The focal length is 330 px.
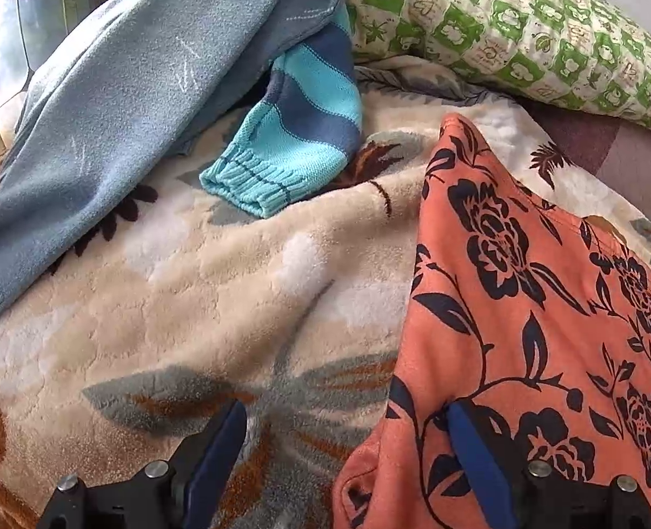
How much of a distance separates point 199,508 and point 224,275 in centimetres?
11.3

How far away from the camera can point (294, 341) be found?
146 mm

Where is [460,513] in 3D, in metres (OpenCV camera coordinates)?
(0.047, 0.085, 0.084)

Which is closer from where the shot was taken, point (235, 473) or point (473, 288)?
point (235, 473)

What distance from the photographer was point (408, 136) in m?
0.231

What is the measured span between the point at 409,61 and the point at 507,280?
9.92 inches

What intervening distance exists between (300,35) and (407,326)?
0.228 meters

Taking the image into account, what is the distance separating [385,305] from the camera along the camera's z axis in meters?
0.165

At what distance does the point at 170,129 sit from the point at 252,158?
2.35 inches

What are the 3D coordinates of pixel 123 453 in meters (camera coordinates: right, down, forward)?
(-0.083, 0.070, 0.098)

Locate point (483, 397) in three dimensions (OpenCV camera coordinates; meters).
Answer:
(0.062, 0.050, 0.112)

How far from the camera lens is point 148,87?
0.618 ft

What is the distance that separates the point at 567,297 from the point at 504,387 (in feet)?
0.290

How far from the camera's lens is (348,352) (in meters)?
0.147

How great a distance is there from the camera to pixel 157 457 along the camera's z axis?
0.106 metres

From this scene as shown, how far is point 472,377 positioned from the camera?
11.4cm

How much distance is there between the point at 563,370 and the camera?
0.126 meters

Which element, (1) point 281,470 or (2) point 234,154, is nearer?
(1) point 281,470

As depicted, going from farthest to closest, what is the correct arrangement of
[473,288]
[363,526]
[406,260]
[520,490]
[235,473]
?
[406,260] > [473,288] > [235,473] > [363,526] > [520,490]

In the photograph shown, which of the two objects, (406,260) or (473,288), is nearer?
(473,288)

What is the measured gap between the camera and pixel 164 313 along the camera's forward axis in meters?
0.143

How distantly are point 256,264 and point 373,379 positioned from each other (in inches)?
3.10

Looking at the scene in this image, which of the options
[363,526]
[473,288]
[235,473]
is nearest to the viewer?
[363,526]
